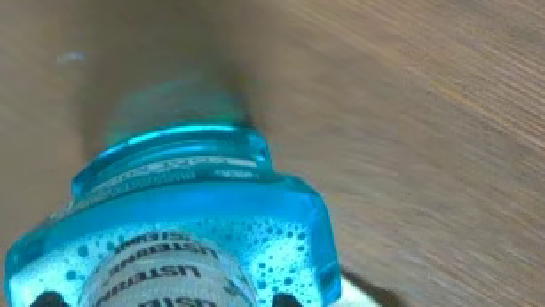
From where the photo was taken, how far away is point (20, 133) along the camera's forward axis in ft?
0.77

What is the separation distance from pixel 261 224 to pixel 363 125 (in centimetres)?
14.5

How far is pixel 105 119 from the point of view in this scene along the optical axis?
240mm

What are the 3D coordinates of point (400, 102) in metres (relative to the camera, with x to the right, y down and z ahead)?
(0.052, -0.022, 0.254)

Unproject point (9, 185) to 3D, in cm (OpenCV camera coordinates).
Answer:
(-11.5, 1.5, 23.7)

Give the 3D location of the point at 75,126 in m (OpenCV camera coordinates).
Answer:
(-0.085, -0.011, 0.239)

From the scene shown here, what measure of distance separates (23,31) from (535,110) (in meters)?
0.22

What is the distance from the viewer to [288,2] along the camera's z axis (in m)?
0.24

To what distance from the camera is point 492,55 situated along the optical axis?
25.7cm

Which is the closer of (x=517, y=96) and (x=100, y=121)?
(x=100, y=121)

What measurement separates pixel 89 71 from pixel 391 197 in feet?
0.46

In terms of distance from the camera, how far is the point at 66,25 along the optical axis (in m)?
0.23

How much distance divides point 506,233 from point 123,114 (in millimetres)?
169

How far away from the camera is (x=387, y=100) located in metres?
0.25

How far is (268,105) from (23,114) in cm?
10.6

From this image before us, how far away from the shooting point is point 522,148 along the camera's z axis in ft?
0.86

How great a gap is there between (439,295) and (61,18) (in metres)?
0.20

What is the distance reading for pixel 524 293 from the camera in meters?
0.27

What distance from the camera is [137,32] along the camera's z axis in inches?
9.38
